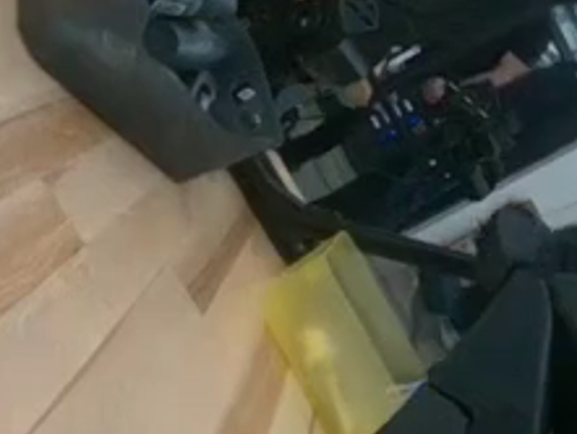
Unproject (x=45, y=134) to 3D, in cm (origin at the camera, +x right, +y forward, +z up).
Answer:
(-13.8, 53.4, 4.9)

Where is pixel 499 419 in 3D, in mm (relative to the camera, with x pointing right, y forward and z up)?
(17, 67, -16)

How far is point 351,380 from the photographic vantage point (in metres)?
0.695

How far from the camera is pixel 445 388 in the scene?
7.3 centimetres

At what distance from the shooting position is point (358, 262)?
78.2 centimetres

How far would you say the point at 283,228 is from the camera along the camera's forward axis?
830 millimetres

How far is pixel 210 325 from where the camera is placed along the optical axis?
0.611 metres

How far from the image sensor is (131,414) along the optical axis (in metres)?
0.471

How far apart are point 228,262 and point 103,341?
22.7 cm

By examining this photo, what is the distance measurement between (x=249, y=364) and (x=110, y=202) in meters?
0.159

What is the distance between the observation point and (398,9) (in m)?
0.729

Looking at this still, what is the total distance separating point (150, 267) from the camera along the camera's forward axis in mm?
572

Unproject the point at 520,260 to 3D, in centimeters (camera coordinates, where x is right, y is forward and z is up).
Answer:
(16.1, 57.3, -3.1)

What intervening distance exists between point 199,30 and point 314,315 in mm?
240

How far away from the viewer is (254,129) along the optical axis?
68.1cm

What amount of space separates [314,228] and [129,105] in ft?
0.892

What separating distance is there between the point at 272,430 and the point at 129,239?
0.167m

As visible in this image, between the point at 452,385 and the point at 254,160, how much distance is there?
760 mm
